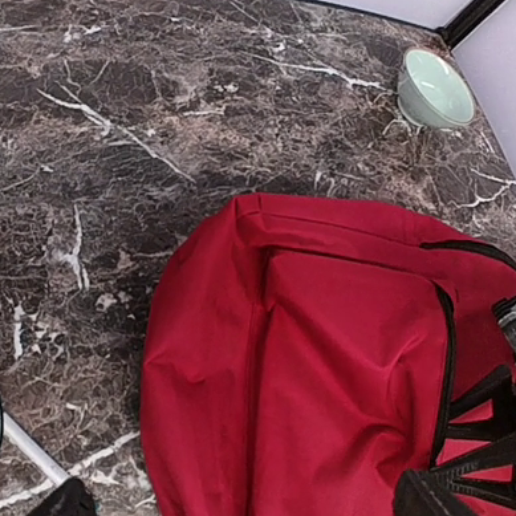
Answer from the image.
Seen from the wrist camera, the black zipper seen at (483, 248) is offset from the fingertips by 23.6 centimeters right.
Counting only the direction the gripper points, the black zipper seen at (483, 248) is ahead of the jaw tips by 31.0 centimeters.
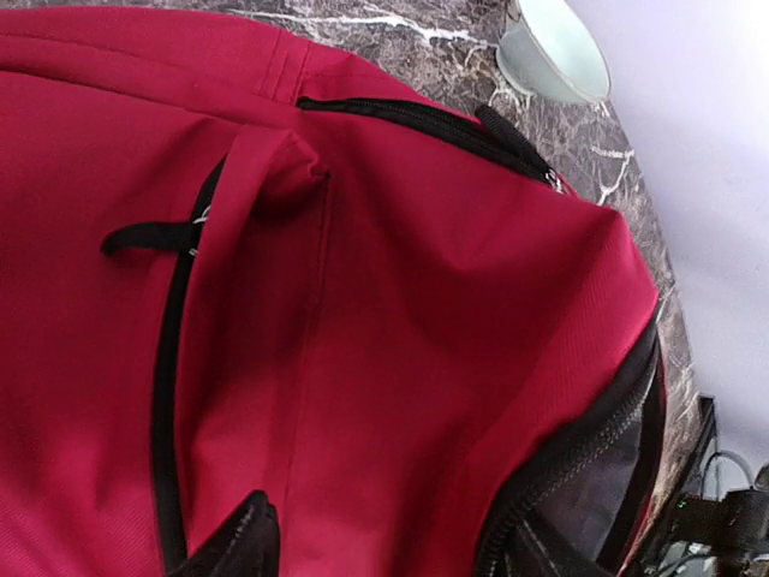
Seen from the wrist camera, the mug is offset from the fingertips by 11.1 centimeters right.
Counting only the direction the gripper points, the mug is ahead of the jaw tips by 24.0 centimeters.
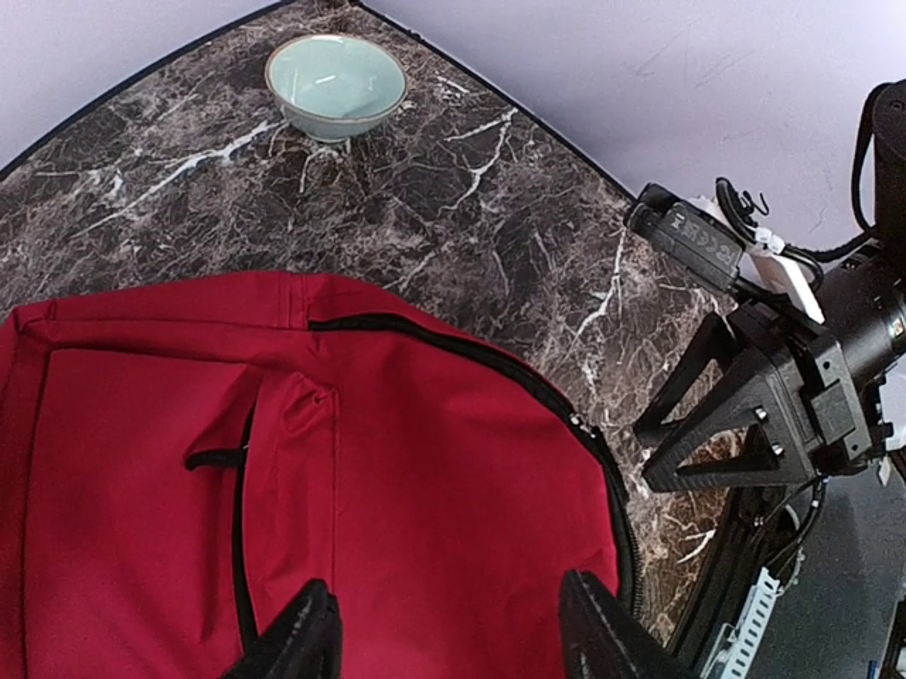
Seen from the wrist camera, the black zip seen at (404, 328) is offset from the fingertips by 2.4 centimeters left.
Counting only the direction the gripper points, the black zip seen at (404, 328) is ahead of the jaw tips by 18.8 centimeters.
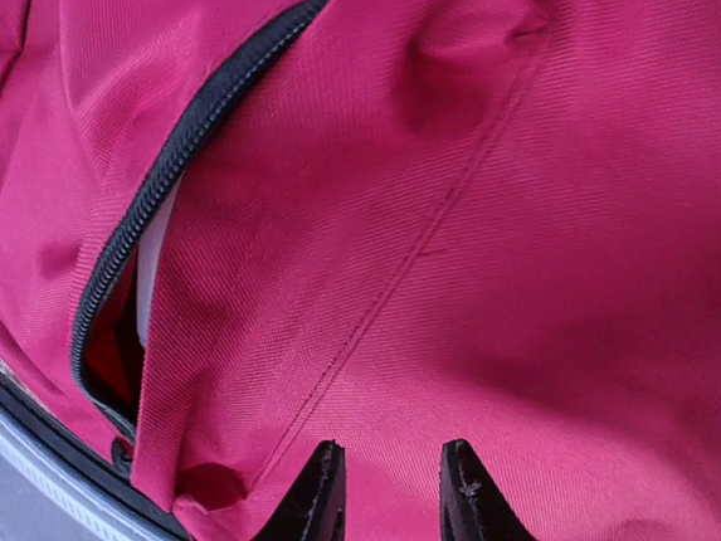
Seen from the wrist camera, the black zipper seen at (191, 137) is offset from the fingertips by 3.6 centimeters left.
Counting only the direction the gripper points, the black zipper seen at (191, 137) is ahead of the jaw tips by 0.9 centimeters.
